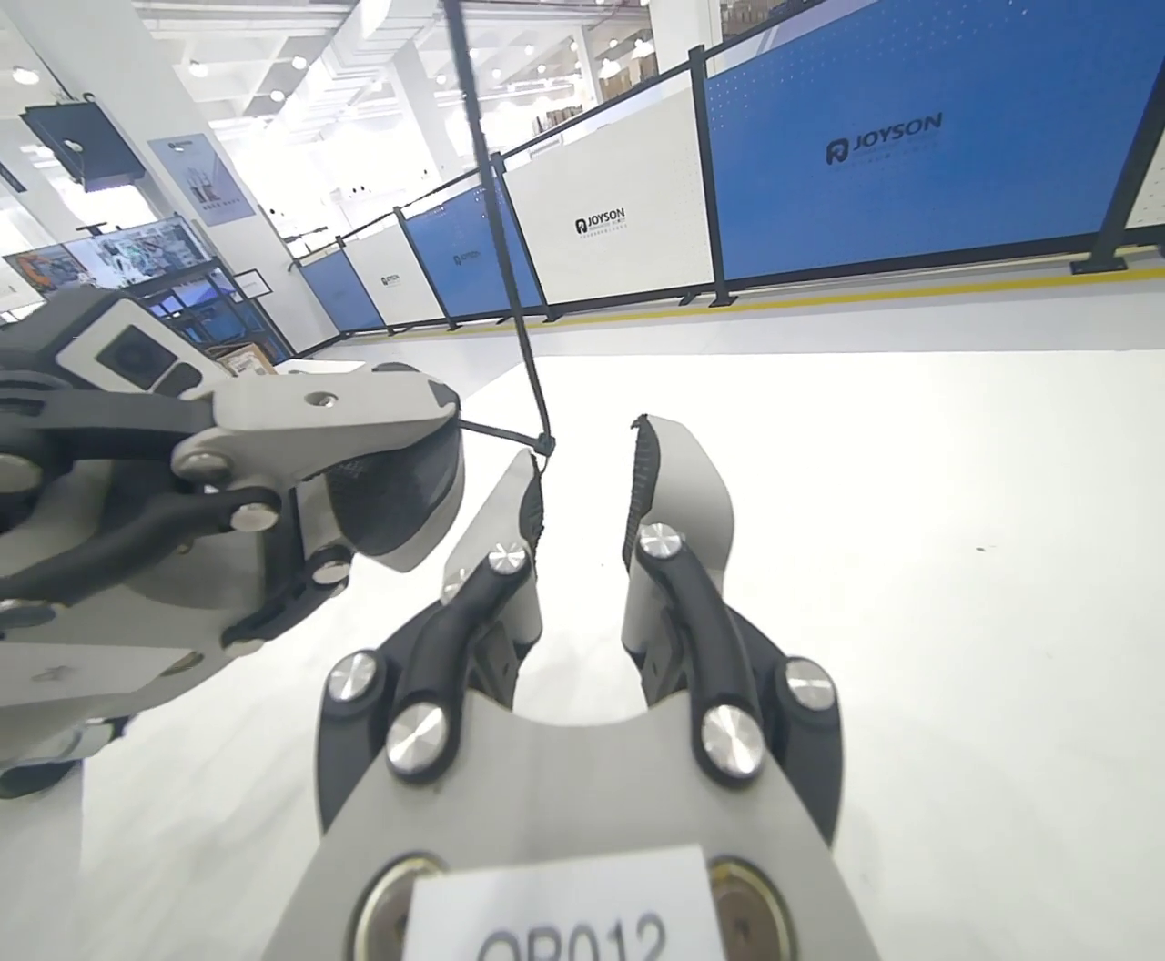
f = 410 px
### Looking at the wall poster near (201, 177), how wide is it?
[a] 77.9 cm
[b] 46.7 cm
[b]

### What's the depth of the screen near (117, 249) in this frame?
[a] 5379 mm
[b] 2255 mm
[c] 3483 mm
[c]

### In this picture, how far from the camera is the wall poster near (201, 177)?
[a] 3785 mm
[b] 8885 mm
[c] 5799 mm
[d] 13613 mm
[a]

